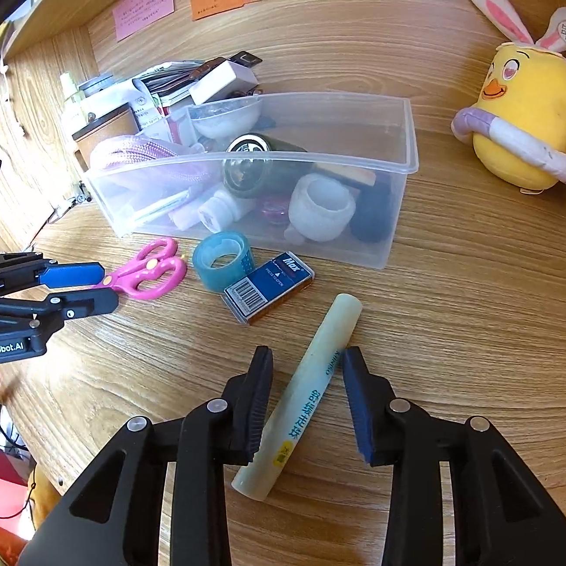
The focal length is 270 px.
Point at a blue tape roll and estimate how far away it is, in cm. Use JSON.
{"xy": [219, 244], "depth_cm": 17.3}
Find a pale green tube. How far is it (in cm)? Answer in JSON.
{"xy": [287, 423], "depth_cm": 10.2}
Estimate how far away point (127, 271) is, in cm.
17.7
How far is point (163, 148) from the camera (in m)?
0.164
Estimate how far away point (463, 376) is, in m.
0.115
